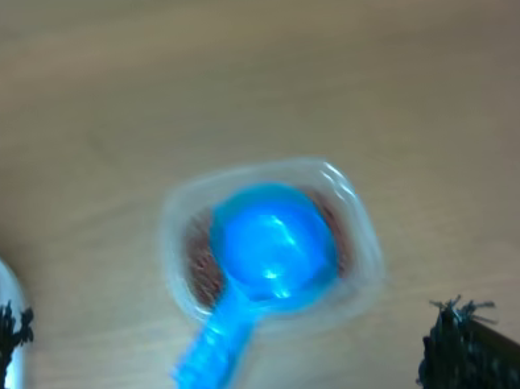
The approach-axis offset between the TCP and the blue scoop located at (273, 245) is 239 mm.
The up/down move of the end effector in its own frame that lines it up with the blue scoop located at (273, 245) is 137 mm down.
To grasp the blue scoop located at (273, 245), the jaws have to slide right.
